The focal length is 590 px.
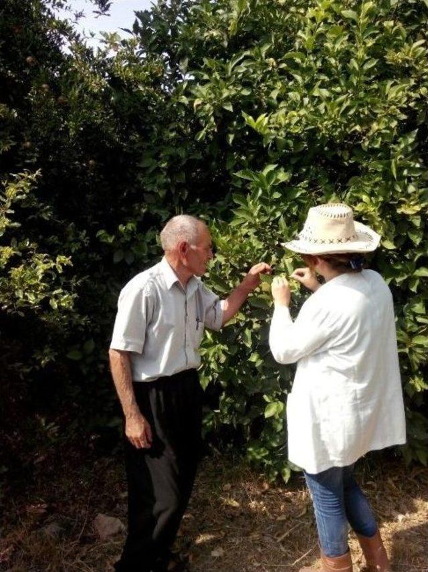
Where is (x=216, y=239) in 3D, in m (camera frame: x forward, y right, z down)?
(3.45, 0.01, -0.27)

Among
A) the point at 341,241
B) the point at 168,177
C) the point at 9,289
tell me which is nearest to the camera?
the point at 341,241

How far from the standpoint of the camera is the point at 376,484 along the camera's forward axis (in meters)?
3.96

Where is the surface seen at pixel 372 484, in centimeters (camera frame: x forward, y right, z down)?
(396, 107, 134)

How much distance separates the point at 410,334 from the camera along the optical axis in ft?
11.4

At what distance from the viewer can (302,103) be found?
3443mm

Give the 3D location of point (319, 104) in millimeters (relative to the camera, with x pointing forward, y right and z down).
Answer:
(3404, 614, -1051)

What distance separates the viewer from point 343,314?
244 centimetres

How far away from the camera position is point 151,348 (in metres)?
2.83

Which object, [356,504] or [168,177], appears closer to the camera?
[356,504]

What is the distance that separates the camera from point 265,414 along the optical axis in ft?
12.0

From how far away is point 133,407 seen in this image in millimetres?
2799

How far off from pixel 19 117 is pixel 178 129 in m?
1.01

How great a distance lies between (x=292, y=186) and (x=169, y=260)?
113 cm

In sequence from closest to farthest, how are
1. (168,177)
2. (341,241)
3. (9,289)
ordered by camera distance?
(341,241) → (9,289) → (168,177)

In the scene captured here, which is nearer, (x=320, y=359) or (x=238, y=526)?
(x=320, y=359)

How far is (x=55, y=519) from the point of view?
362 cm

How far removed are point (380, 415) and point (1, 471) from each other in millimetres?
2083

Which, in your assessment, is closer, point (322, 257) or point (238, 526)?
point (322, 257)

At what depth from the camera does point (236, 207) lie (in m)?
3.90

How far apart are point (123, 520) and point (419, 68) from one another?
3249 mm

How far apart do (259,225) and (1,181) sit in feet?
5.12

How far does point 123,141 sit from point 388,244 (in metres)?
1.93
